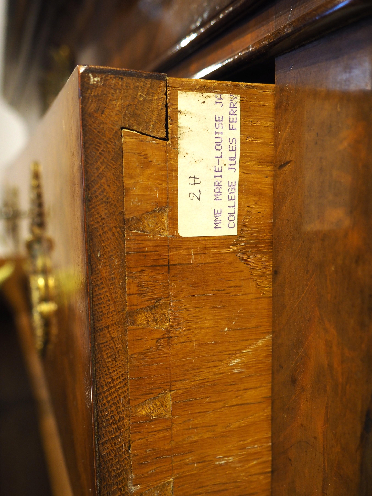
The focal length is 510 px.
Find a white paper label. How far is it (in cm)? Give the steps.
Pixel: (208, 163)
Endpoints: (207, 235), (209, 93)
Size in the image = sqrt((209 - 207)**2 + (235 - 93)**2) = 142 px
Real size ~ 5.2 cm
Distance = focal length * real size / size in the image = 510 * 5.2 / 142 = 18.7 cm
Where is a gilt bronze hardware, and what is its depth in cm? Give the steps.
Pixel: (40, 266)
Endpoints: (35, 162), (42, 351)
Size in the image = sqrt((42 - 35)**2 + (351 - 162)**2) = 189 px
Real size ~ 12.1 cm
Distance = focal length * real size / size in the image = 510 * 12.1 / 189 = 32.7 cm
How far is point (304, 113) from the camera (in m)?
0.18
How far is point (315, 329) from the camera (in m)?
0.18
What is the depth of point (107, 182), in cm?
17.4
